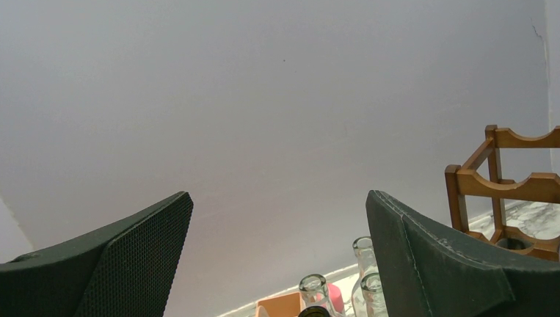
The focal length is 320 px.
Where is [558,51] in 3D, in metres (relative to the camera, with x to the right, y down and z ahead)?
(0.649, -0.249, 0.703)

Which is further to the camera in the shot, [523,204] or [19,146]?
[523,204]

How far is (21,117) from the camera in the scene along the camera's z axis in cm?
56.6

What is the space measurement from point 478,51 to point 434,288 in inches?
30.56

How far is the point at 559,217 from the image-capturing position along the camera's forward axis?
27.21 inches

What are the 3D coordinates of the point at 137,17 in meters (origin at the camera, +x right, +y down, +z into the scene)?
(-0.247, -0.244, 0.558)

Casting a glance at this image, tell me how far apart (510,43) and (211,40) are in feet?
2.169

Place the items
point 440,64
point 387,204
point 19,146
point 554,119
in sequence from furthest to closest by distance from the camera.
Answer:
point 554,119 > point 440,64 > point 19,146 > point 387,204

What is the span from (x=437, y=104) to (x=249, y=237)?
51.1 centimetres

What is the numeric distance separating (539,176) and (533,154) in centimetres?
50.3

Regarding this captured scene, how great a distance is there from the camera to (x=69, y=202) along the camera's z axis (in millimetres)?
613

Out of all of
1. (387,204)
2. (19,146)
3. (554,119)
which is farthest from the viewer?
(554,119)

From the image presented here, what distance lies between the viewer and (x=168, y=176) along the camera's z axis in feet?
2.071

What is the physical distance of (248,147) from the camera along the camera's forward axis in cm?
64.4

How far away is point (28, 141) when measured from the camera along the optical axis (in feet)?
1.892

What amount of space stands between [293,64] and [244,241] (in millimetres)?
385

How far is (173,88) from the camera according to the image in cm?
59.4

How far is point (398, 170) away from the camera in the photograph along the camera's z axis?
2.354 feet

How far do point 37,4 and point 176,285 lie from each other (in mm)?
573

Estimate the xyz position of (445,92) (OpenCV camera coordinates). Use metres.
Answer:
(0.370, -0.149, 0.692)

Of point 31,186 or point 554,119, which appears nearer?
point 31,186

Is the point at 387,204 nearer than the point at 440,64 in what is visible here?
Yes

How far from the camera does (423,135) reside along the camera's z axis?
70.8cm
